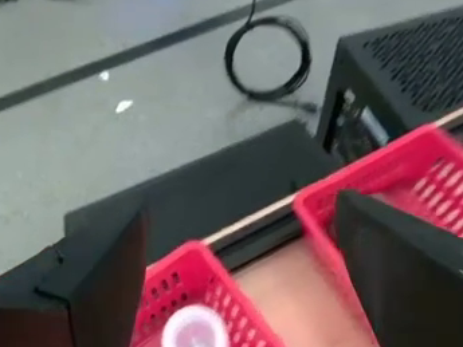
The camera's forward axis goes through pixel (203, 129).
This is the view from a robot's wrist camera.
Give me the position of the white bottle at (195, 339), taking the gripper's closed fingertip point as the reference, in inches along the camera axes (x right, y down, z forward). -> (-0.6, 3.2, 3.7)
